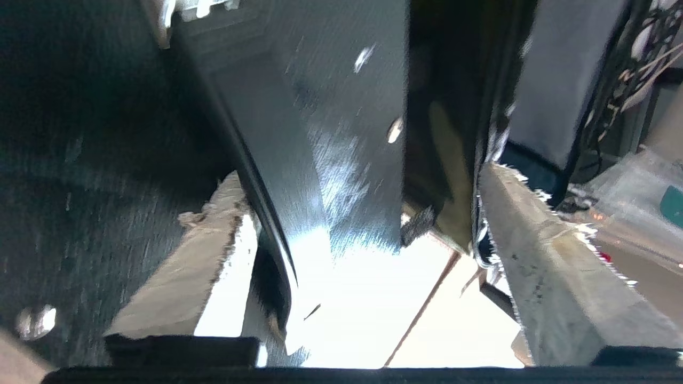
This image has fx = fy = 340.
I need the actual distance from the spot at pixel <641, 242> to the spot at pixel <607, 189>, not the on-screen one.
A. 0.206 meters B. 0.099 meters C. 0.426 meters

B

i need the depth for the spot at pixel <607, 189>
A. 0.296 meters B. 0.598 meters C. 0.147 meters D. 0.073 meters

B

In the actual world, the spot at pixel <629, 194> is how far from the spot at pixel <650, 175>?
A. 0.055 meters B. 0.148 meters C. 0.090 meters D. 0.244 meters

A

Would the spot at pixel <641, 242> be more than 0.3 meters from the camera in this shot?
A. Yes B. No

A

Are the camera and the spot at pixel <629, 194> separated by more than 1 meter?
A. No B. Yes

A

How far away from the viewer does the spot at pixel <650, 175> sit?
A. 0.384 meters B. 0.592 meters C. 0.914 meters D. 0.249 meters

B

